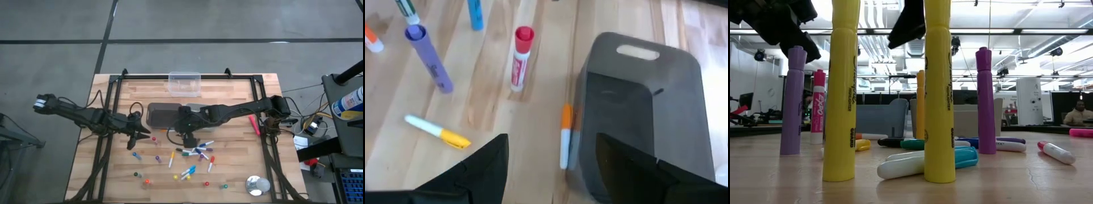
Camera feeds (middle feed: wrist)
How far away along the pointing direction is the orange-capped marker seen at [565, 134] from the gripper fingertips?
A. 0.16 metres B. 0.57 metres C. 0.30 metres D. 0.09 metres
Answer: A.
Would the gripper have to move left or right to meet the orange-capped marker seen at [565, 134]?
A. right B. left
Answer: A.
